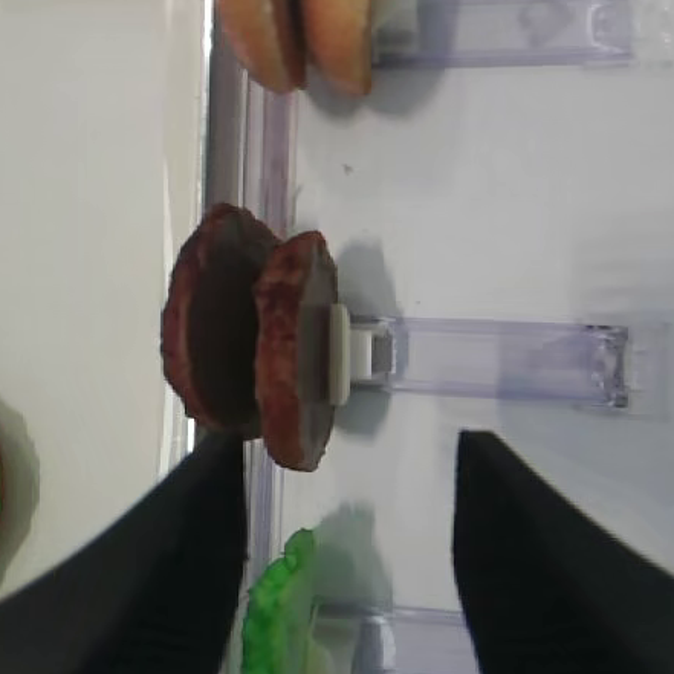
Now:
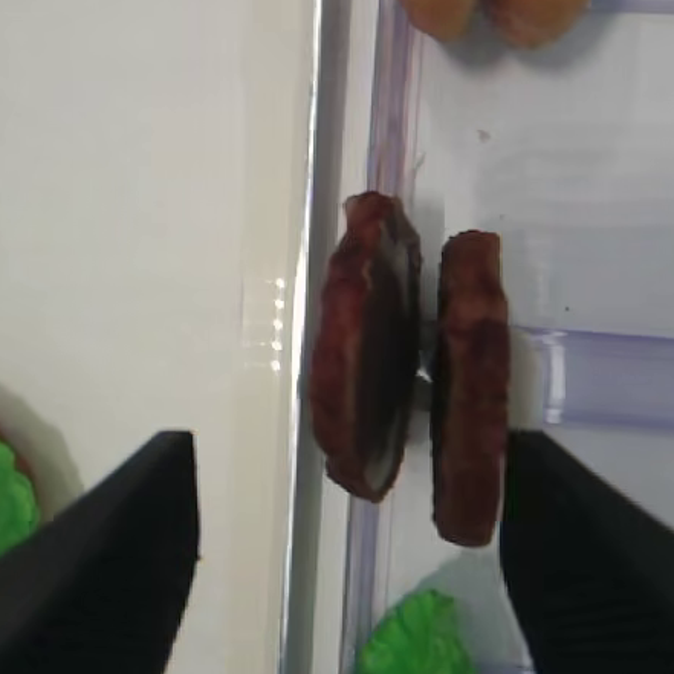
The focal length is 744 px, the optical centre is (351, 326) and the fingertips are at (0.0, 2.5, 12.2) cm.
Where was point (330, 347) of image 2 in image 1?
[172, 307]
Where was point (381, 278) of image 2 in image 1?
[228, 266]
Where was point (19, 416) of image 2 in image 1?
out of view
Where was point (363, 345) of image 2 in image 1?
[191, 304]
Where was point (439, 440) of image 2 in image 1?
[252, 376]
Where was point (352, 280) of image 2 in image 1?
[190, 260]
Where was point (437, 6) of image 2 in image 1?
[262, 68]
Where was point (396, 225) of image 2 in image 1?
[243, 228]
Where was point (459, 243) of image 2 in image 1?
[291, 239]
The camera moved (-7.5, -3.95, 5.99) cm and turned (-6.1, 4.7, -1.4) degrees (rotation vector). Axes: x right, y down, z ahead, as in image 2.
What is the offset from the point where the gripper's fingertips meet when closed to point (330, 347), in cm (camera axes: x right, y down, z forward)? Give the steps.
Match in image 1: (172, 307)
Lens distortion: small
Without the rotation = (172, 307) rotated by (6.1, -4.7, 1.4) degrees = (106, 220)
Disparity in x = 106 - 330 = -224 px
Pixels from centre = 106 - 351 = -245 px
Depth = (focal length · move right - pixels from centre · move ahead) / disparity = (744 · (-7.5) - (-245) · 5.99) / (-224) = (-5580 - (-1467.55)) / (-224) = -4112.45 / (-224) = 18.4 cm
Right of the camera = (x - centre x) · depth / focal length = (330 - 351) · 18.4 / 744 = -0.5 cm
Down from the camera = (y - centre y) · depth / focal length = (347 - 326) · 18.4 / 744 = 0.5 cm
From the fingertips = (right, down, depth) - fingertips = (-0.5, 0.5, 18.4) - (0.0, 2.5, 12.2) = (-0.5, -2.0, 6.2) cm
Would the fingertips close on that exact spot? no
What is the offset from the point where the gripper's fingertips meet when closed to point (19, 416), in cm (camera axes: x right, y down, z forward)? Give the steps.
Match in image 1: out of view, so can't triangulate
Estimated depth ≈ 28.6 cm
Right of the camera = (x - centre x) · depth / focal length = (19 - 351) · 28.6 / 744 = -12.8 cm
Down from the camera = (y - centre y) · depth / focal length = (416 - 326) · 28.6 / 744 = 3.5 cm
From the fingertips = (right, down, depth) - fingertips = (-12.8, 3.5, 28.6) - (0.0, 2.5, 12.2) = (-12.8, 1.0, 16.4) cm
Would the fingertips close on that exact spot? no
